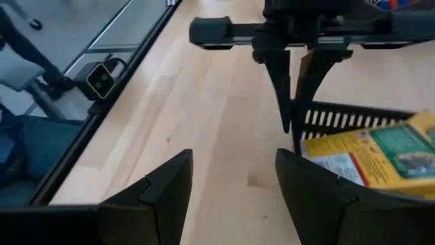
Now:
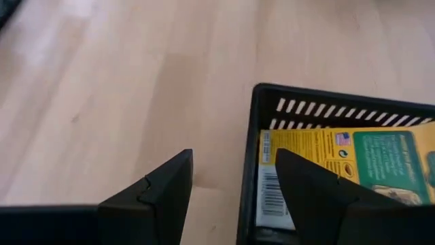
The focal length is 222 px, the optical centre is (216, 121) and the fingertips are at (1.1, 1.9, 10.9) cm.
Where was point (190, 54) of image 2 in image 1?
[247, 95]
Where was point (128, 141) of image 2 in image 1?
[203, 155]
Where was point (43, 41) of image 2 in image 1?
[149, 90]
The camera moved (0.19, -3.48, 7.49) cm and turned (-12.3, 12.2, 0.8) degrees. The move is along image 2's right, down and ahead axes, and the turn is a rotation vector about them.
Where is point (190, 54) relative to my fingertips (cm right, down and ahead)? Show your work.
In image 1: (247, 95)
Lens distortion: small
Corrected for the turn = (247, 95) rotated by (12.3, -12.2, -0.8) degrees = (199, 45)
Parallax in x = 199 - 190 = 9 px, too small to triangulate
Estimated depth ≈ 22.9 cm
Right of the camera = (x - centre x) × depth / focal length = (190 - 216) × 22.9 / 222 = -2.7 cm
Down from the camera = (y - centre y) × depth / focal length = (54 - 121) × 22.9 / 222 = -6.9 cm
Offset = (right, down, depth) - fingertips = (-2.7, -6.9, 22.9) - (1.1, 1.9, 10.9) = (-3.8, -8.8, 12.0) cm
Would the fingertips close on that exact spot? no
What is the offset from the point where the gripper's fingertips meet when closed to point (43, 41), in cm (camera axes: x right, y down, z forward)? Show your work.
In image 1: (149, 90)
Lens distortion: small
Corrected for the turn = (149, 90) rotated by (12.3, -12.2, -0.8) degrees = (86, 35)
Parallax in x = 86 - 43 = 43 px
Pixels from centre = 86 - 216 = -130 px
Depth = (focal length × move right - pixels from centre × move ahead) / parallax = (222 × 0.19 - (-130) × 7.49) / 43 = (42.18 - (-973.7)) / 43 = 1015.88 / 43 = 23.6 cm
Right of the camera ≈ -18.6 cm
Down from the camera ≈ -8.6 cm
Offset = (right, down, depth) - fingertips = (-18.6, -8.6, 23.6) - (1.1, 1.9, 10.9) = (-19.7, -10.5, 12.7) cm
Would the fingertips close on that exact spot? no
